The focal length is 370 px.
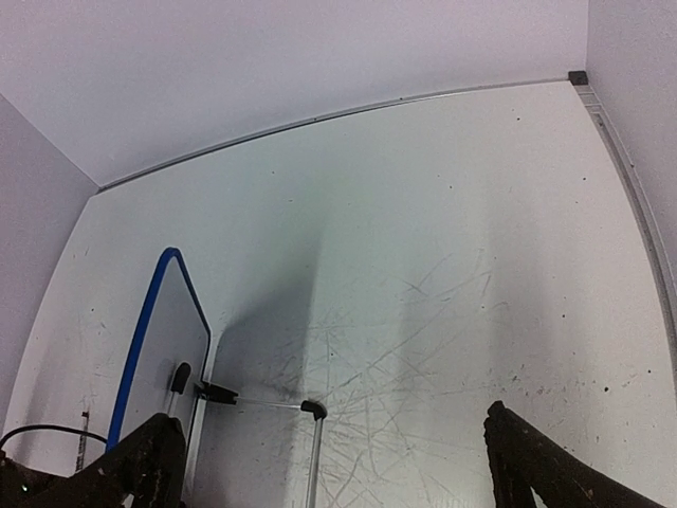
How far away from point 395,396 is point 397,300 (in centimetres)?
9.6

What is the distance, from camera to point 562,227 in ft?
1.051

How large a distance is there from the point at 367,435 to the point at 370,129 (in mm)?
401

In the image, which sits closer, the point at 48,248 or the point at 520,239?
the point at 520,239

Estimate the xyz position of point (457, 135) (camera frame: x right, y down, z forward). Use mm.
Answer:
(163, -153, 435)

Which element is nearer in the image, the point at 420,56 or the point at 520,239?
the point at 520,239

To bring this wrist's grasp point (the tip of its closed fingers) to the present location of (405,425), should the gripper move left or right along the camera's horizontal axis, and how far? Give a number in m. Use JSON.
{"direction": "right", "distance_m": 0.063}

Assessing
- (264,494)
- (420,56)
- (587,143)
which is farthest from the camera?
(420,56)

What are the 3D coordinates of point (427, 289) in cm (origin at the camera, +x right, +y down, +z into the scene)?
(9.5, 3.4, 34.9)

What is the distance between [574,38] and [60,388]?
1.008 m

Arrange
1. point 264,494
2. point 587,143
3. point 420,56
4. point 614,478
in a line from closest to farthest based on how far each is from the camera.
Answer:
point 614,478
point 264,494
point 587,143
point 420,56

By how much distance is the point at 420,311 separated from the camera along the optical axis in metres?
0.341

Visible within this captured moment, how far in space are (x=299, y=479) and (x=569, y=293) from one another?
1.006 feet

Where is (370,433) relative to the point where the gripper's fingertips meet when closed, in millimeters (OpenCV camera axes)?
(33, 109, 205)

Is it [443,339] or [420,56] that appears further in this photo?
[420,56]

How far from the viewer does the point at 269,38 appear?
1.566 feet

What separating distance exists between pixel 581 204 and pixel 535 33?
26.8cm

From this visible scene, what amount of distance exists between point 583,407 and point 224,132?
700 millimetres

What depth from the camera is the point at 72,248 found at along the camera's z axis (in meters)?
0.736

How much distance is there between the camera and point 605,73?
1.141ft

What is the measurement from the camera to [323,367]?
35.0cm

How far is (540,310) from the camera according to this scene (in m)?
0.293

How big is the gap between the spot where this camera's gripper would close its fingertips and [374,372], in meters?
0.244

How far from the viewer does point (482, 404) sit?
27.4cm

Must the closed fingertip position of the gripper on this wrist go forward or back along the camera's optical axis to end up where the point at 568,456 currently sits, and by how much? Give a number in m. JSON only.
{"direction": "back", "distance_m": 0.033}

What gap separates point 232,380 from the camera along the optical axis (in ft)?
1.251

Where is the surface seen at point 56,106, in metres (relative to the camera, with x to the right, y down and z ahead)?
(-0.623, -0.337, 0.616)
